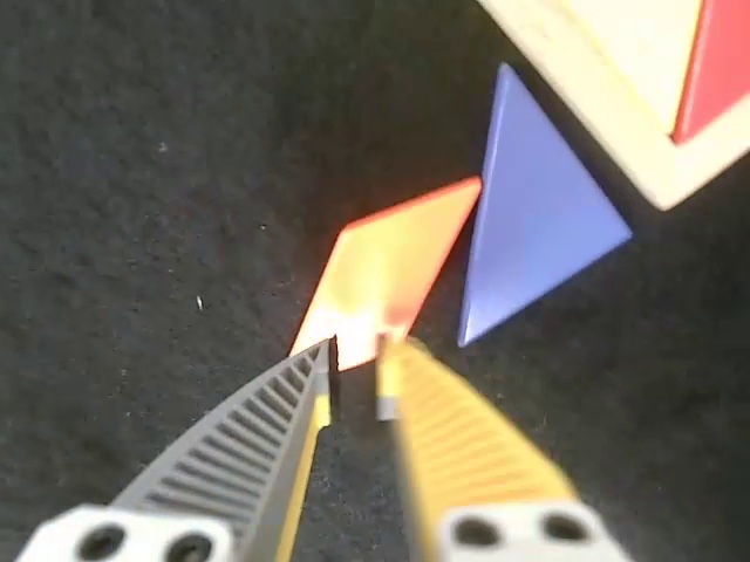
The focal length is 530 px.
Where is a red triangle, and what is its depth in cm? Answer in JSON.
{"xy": [717, 70], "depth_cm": 11.2}
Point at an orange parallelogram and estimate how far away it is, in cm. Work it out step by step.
Pixel: (393, 262)
Edges: (336, 240), (431, 289)
Span in the image = sqrt((431 - 336)^2 + (289 - 240)^2) = 107 px
Real span ≈ 2.7 cm
Distance from the camera = focal length * real span / span in the image = 530 * 2.7 / 107 = 13.4 cm
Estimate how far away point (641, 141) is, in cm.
11.7
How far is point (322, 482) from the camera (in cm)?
16.2
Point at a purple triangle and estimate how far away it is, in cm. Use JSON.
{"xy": [534, 217], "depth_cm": 12.7}
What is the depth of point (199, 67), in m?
0.12
